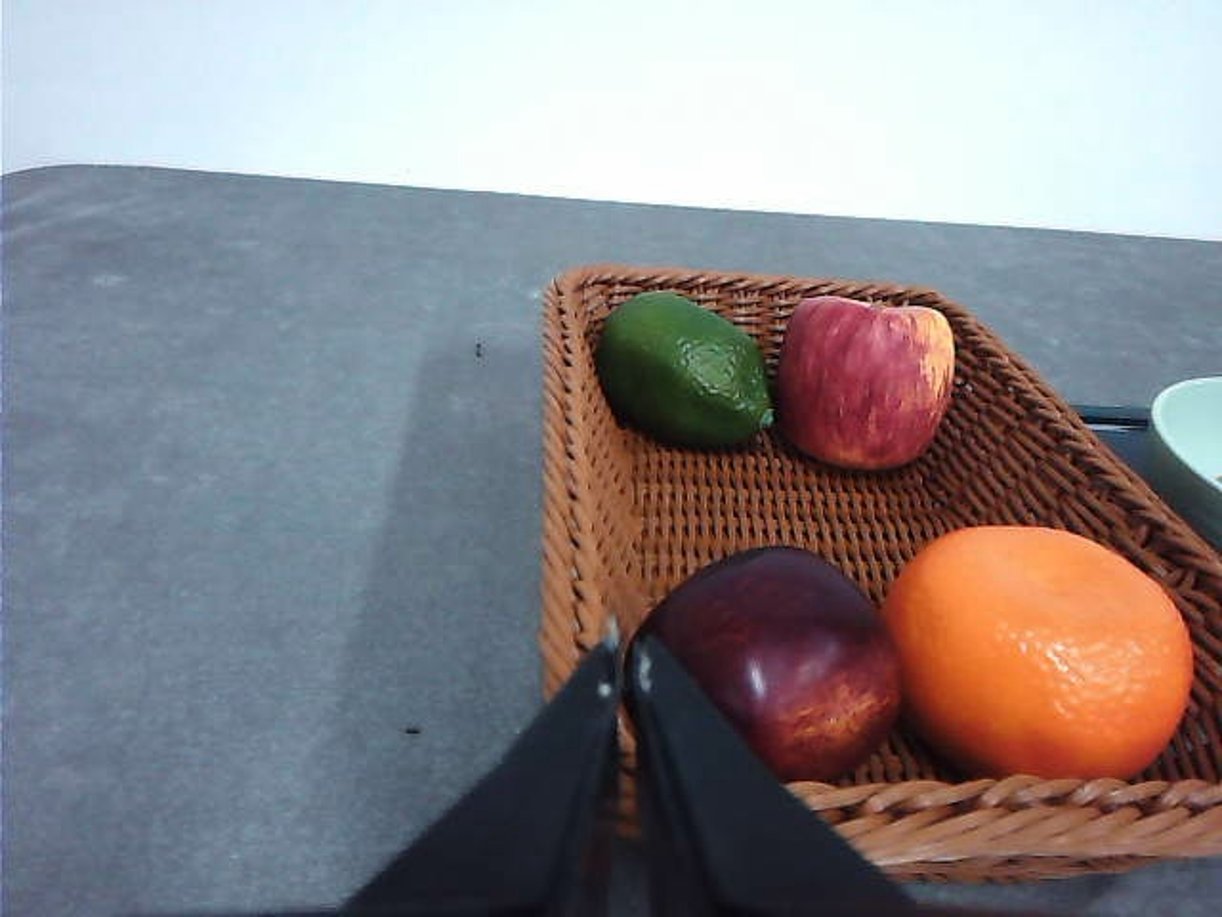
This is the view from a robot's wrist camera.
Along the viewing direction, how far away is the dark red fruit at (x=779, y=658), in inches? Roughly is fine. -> 8 in from the camera.
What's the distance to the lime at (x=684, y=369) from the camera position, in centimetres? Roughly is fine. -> Around 35 cm.
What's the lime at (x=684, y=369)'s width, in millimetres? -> Roughly 59 mm.
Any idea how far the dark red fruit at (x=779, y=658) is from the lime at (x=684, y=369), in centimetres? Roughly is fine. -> Roughly 17 cm.
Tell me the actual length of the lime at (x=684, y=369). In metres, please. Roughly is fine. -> 0.08 m, roughly.
